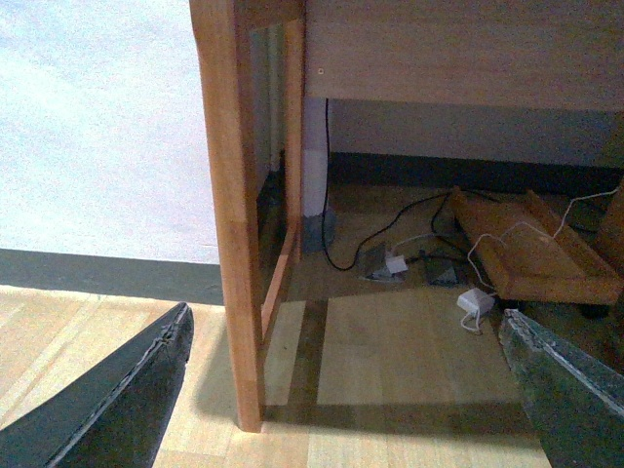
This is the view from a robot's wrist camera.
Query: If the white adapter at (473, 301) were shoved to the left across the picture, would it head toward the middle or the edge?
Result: the middle
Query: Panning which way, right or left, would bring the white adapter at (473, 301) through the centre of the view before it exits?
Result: right
